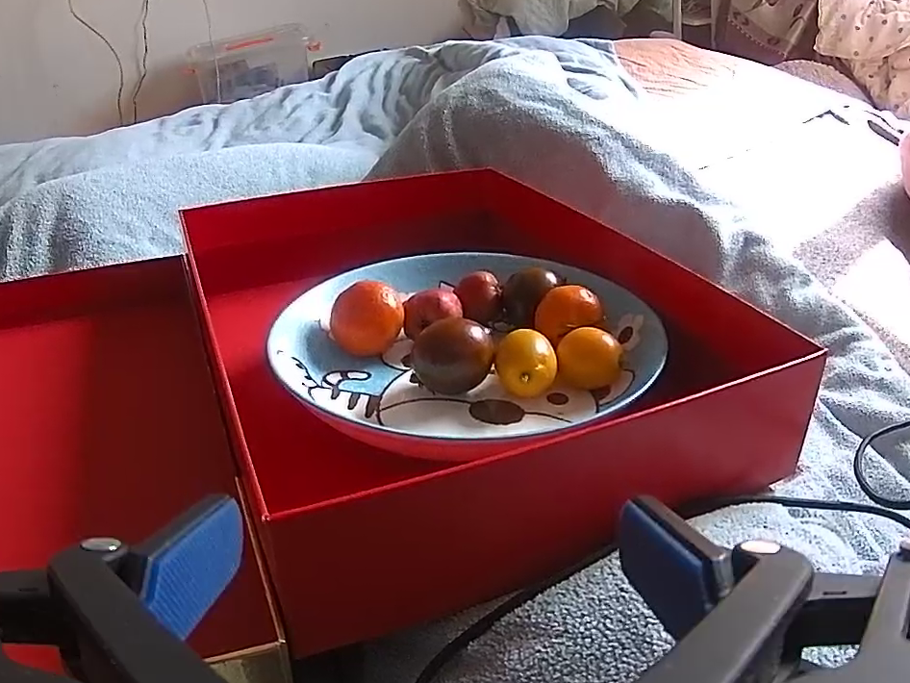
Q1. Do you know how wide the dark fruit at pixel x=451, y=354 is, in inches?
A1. about 1.6in

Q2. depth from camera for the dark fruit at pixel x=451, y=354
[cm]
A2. about 34.9cm

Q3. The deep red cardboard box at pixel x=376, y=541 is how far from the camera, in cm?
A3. about 21.6cm

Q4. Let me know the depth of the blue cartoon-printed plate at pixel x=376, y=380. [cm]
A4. about 38.0cm

